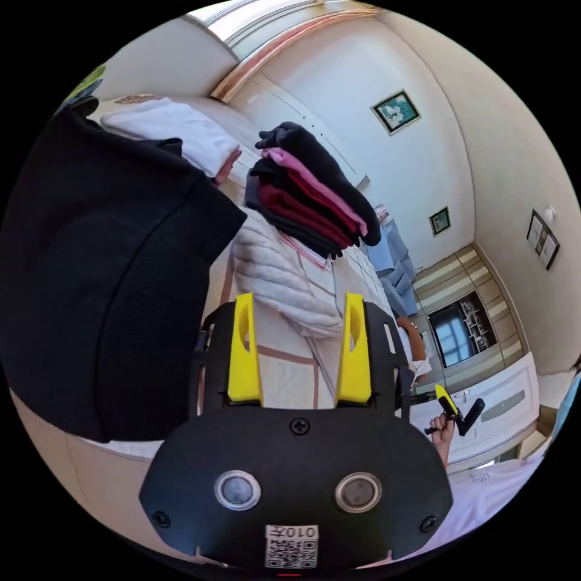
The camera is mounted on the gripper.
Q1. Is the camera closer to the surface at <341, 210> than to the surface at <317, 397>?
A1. no

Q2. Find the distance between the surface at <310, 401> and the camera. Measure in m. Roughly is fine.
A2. 0.29

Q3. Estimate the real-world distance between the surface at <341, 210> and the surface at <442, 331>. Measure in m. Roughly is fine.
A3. 4.55

